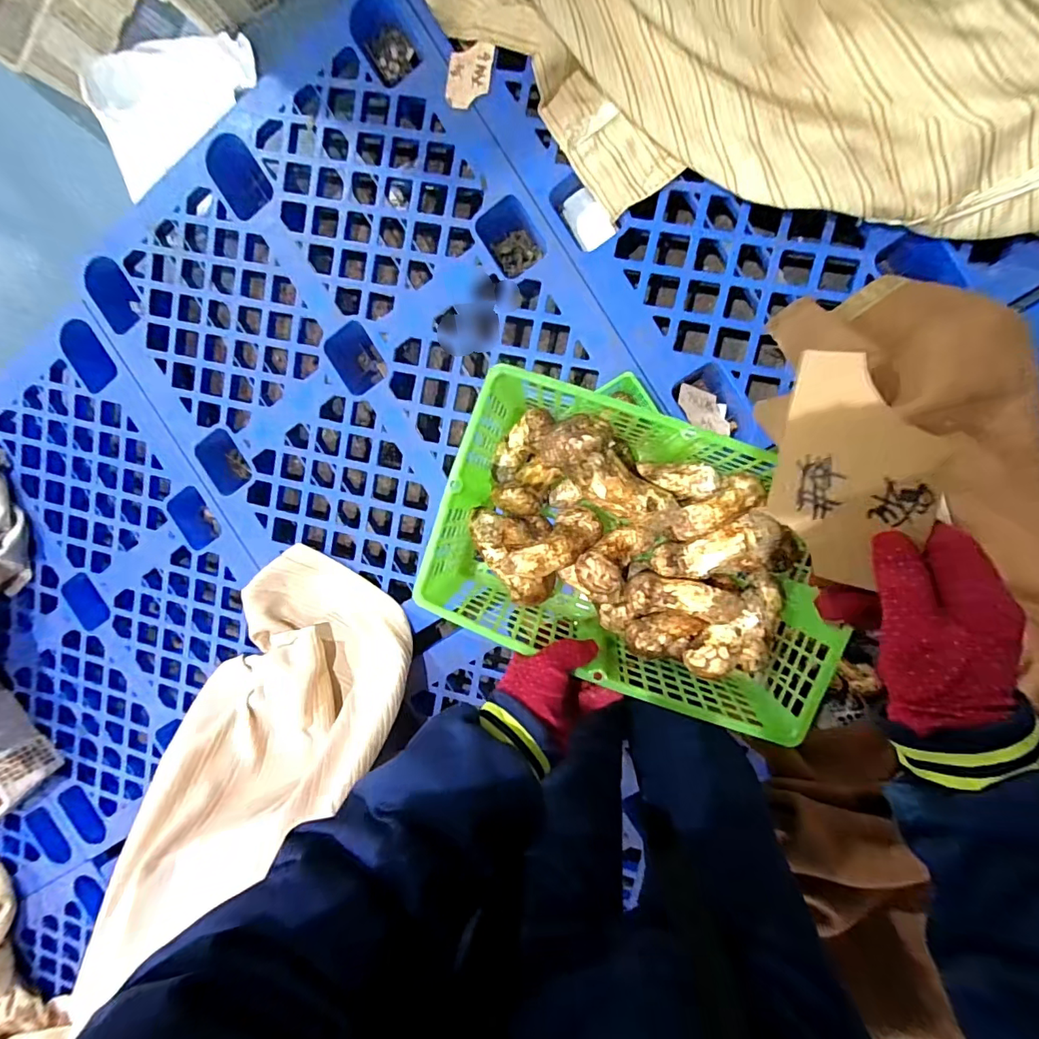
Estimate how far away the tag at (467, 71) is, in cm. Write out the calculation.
Edges: (474, 43), (464, 110)
Real span ≈ 12.8 cm
Apparent span = √((474 − 464)² + (110 − 43)²) = 68 px
Focal length ≈ 500 px
Depth = focal length × real span ÷ apparent span = 500 × 12.8 ÷ 68 = 94.1 cm
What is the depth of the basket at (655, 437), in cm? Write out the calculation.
Edges: (439, 501), (847, 642)
Real span ≈ 38.2 cm
Apparent span = √((847 − 439)² + (642 − 501)²) = 432 px
Depth = focal length × real span ÷ apparent span = 500 × 38.2 ÷ 432 = 44.2 cm
